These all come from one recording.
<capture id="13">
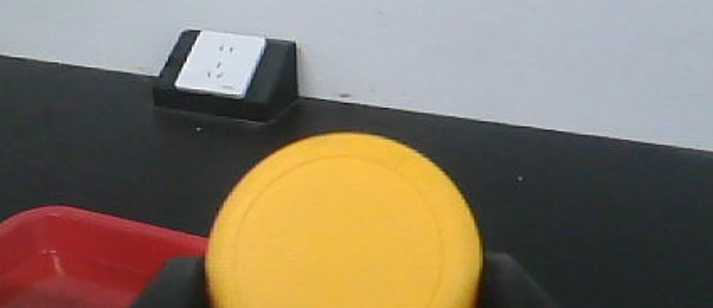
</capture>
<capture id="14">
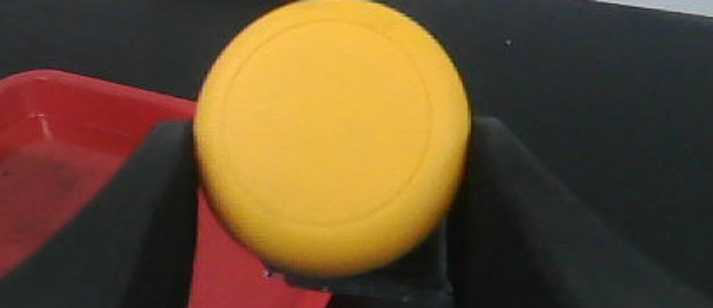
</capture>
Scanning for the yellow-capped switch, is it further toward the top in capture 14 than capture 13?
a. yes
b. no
a. yes
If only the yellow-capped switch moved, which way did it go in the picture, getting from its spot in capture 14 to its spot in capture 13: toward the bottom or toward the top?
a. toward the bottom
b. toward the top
a. toward the bottom
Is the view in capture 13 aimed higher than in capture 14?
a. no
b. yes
b. yes
